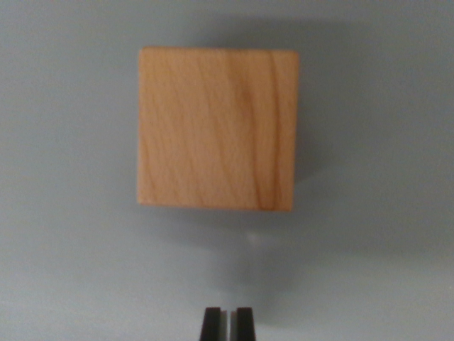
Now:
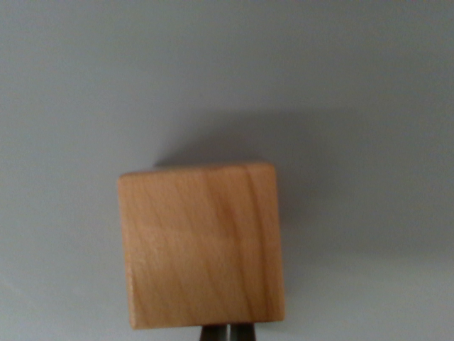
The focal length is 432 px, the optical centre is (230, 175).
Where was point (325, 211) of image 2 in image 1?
[336, 100]
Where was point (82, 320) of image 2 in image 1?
[92, 214]
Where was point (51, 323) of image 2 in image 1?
[60, 217]
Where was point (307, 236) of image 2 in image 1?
[318, 127]
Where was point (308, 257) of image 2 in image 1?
[319, 148]
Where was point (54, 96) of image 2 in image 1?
out of view
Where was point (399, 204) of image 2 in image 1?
[411, 93]
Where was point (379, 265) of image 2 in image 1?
[390, 155]
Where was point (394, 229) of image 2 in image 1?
[405, 118]
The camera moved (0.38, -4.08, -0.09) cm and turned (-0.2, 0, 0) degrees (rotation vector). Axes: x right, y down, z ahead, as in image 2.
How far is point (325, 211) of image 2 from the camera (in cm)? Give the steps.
Same point in image 1: (336, 100)
Lens distortion: small
Corrected for the turn = (336, 100) rotated by (0.2, 0, 0) degrees = (336, 98)
Parallax in y = 98 - 211 = -113 px
Pixels from centre = 98 - 175 = -77 px
Depth = (focal length * move down - pixels from centre * move ahead) / parallax = (432 * (-4.08) - (-77) * (-0.09)) / (-113) = (-1762.56 - 6.93) / (-113) = -1769.49 / (-113) = 15.7 cm
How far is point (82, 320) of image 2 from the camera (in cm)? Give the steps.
Same point in image 1: (92, 214)
Lens distortion: small
Corrected for the turn = (92, 214) rotated by (0.2, 0, 0) degrees = (92, 212)
Parallax in y = 212 - 320 = -108 px
Pixels from centre = 212 - 175 = 37 px
Depth = (focal length * move down - pixels from centre * move ahead) / parallax = (432 * (-4.08) - 37 * (-0.09)) / (-108) = (-1762.56 - (-3.33)) / (-108) = -1759.23 / (-108) = 16.3 cm
